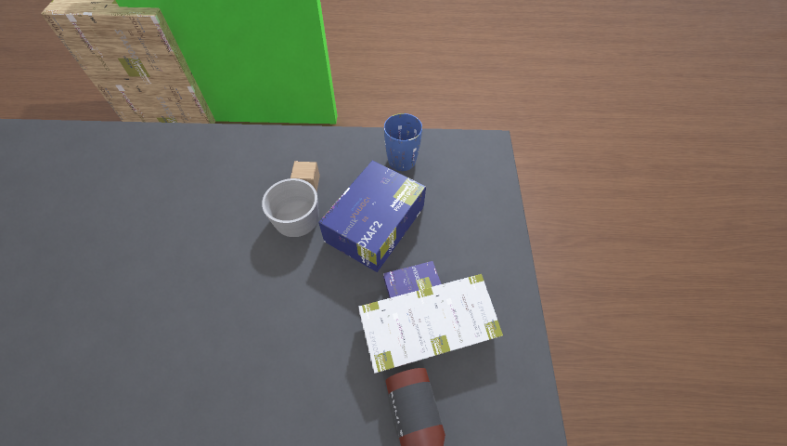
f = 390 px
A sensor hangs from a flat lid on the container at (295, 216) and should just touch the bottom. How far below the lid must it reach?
Approximately 44 mm
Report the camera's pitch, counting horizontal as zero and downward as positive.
Approximately 57 degrees
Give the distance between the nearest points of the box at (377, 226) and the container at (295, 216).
Approximately 21 mm
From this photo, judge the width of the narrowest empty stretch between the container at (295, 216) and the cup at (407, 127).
Approximately 130 mm
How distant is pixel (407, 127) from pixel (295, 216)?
Approximately 223 mm
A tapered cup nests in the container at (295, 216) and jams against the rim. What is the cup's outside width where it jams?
Approximately 70 mm
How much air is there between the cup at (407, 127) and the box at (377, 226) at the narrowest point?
Approximately 35 mm
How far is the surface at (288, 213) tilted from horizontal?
Approximately 0 degrees
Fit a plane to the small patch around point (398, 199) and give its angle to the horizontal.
Approximately 0 degrees
